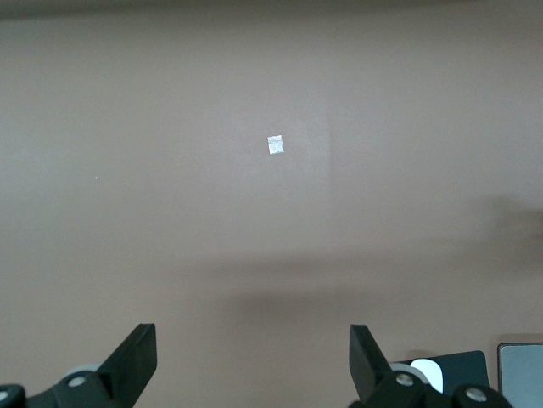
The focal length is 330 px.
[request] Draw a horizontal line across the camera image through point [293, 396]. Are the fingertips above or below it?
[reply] above
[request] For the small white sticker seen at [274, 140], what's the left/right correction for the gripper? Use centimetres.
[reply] 1.0 cm to the right
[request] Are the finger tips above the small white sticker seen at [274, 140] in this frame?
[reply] no
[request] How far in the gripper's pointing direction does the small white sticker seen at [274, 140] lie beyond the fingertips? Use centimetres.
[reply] around 41.6 cm
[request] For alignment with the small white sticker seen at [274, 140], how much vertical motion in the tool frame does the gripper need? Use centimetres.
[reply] 14.1 cm up
